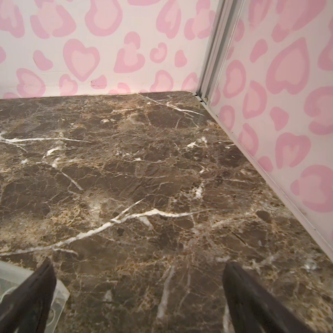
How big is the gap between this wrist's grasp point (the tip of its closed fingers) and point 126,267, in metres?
0.091

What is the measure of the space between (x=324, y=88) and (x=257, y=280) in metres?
0.253

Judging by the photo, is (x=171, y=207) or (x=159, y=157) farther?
(x=159, y=157)

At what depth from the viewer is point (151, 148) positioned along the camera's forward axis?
11.59 inches

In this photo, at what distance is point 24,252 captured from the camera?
0.160 m

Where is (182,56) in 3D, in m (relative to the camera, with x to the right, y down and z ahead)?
(0.034, -0.237, 0.441)

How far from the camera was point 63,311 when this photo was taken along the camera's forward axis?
0.457 ft

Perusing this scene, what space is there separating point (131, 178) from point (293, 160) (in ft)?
0.863

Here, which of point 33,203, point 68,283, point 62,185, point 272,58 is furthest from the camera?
point 272,58

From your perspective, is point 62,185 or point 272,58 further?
point 272,58

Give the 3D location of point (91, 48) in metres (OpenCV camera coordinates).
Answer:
(-0.156, -0.226, 0.364)

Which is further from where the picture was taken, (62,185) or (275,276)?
(62,185)

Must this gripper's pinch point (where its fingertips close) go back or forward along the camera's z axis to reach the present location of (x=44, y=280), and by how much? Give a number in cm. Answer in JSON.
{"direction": "back", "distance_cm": 1.7}

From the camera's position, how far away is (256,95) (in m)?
0.385

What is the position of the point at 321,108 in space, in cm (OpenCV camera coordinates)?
(20.7, -7.5, 29.2)

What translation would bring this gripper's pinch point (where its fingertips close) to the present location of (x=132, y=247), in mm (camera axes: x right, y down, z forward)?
(-20, 26, 93)

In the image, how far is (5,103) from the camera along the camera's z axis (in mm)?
318

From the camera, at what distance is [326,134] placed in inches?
11.40

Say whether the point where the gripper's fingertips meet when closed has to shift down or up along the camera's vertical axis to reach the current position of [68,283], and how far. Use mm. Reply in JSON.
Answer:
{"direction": "down", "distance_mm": 46}

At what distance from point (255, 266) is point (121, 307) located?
0.134 meters

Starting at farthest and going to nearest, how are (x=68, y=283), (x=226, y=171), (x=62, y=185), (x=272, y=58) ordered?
(x=272, y=58), (x=226, y=171), (x=62, y=185), (x=68, y=283)

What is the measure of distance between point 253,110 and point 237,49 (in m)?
0.127

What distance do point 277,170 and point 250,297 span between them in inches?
12.89

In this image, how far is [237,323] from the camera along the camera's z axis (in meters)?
0.087

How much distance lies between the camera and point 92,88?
412 millimetres

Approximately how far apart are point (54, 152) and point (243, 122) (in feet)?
1.208

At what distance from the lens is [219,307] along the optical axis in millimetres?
168
